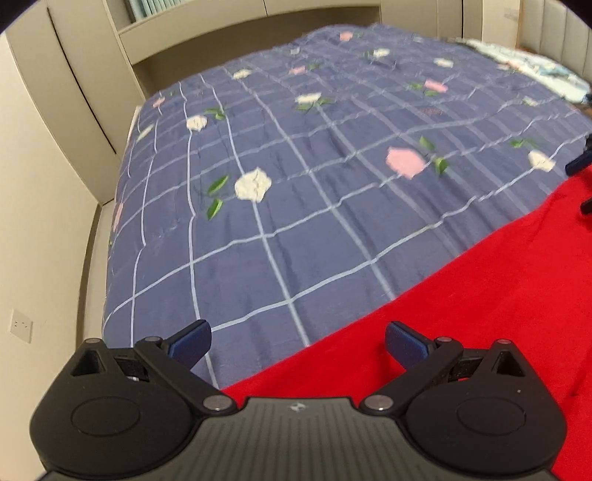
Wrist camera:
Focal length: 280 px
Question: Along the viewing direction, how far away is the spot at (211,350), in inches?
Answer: 7.0 inches

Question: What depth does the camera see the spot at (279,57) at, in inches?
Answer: 24.7 inches

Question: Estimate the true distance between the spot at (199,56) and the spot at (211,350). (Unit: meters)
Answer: 1.532 meters

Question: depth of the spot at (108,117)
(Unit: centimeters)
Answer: 97.8 centimeters

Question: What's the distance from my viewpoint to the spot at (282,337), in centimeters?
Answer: 17.9 centimeters

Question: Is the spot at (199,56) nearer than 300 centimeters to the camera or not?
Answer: Yes

